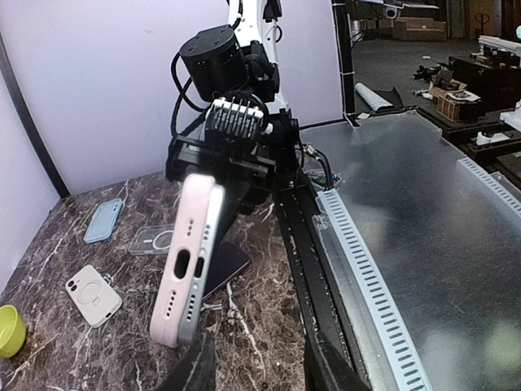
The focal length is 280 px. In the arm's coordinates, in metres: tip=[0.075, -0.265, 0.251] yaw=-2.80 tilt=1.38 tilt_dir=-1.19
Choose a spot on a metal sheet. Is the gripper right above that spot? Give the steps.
Metal sheet: pixel (444, 243)
Spot straight below the gripper: below the picture
Gap right in the picture ≈ 0.269 m
Gap up in the picture ≈ 0.223 m
Picture right, in the arm's axes = (cos(yaw), sin(yaw)) = (cos(-2.80), sin(-2.80)) = (-0.942, -0.335)
Picture up, in the arm's axes = (-sin(yaw), cos(yaw)) = (0.335, -0.942)
Move = gap right · picture right + gap up · picture up = 0.269 · (-0.942, -0.335) + 0.223 · (0.335, -0.942) = (-0.179, -0.300) m
Goal = tip + move = (0.075, -0.265) + (-0.179, -0.300) = (-0.104, -0.565) m
Length of the move = √((-0.179)² + (-0.300)²) = 0.349 m
Lined up (within 0.02 m)? 0.349 ≥ 0.02, so no
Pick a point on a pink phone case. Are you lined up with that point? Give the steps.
Pink phone case: pixel (198, 186)
Spot straight below the gripper: below the picture
Gap right in the picture ≈ -0.018 m
Gap up in the picture ≈ 0.050 m
Picture right, in the arm's axes = (cos(yaw), sin(yaw)) = (cos(-2.80), sin(-2.80)) = (-0.942, -0.335)
Picture up, in the arm's axes = (-sin(yaw), cos(yaw)) = (0.335, -0.942)
Move = gap right · picture right + gap up · picture up = -0.018 · (-0.942, -0.335) + 0.050 · (0.335, -0.942) = (0.034, -0.041) m
Goal = tip + move = (0.075, -0.265) + (0.034, -0.041) = (0.109, -0.306) m
Length of the move = √(0.034² + (-0.041)²) = 0.053 m
Lined up (within 0.02 m)? 0.053 ≥ 0.02, so no
